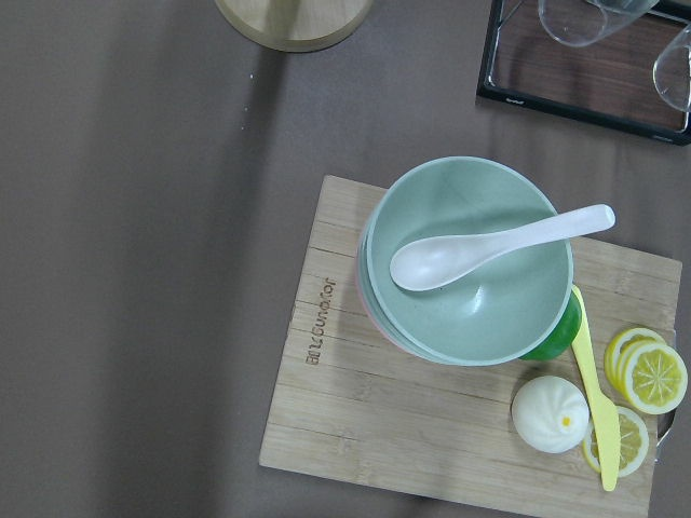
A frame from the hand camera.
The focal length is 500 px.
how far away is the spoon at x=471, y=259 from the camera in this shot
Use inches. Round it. 14 inches
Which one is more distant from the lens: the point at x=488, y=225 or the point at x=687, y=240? The point at x=687, y=240
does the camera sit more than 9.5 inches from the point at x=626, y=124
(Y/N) Y
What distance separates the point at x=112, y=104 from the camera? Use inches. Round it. 16 inches
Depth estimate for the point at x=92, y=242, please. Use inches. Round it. 16 inches
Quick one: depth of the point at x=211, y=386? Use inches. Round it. 16 inches
